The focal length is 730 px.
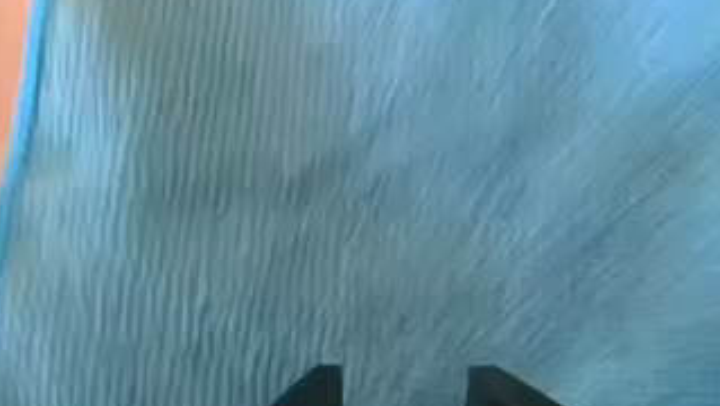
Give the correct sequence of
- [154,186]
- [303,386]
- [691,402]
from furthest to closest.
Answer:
[154,186], [691,402], [303,386]

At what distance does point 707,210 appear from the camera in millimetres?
119

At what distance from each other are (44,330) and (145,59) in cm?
5.5

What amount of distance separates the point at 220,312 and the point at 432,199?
43 mm

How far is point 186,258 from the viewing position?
5.25 inches

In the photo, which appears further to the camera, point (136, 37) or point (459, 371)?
point (136, 37)

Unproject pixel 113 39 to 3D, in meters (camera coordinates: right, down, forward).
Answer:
(-0.048, -0.031, 0.144)

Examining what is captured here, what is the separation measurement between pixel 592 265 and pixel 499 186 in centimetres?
2.0

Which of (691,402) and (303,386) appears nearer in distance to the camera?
(303,386)

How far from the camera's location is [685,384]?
0.377ft

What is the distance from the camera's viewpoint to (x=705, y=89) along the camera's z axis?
0.404 feet

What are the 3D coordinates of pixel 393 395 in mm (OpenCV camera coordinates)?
(6, 33, 122)

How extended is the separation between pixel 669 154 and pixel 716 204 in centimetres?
1.1

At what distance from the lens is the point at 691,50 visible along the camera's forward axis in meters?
0.125

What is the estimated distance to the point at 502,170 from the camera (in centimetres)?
12.7

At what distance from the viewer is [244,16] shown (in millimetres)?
140

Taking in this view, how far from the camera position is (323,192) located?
0.131 meters

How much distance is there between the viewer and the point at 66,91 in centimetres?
14.4

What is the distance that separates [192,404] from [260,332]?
0.018 metres

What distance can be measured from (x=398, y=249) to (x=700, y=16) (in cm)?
6.4

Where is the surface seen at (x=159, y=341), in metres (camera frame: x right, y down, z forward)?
(-0.037, 0.025, 0.131)

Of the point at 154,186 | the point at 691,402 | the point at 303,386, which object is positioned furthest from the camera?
the point at 154,186
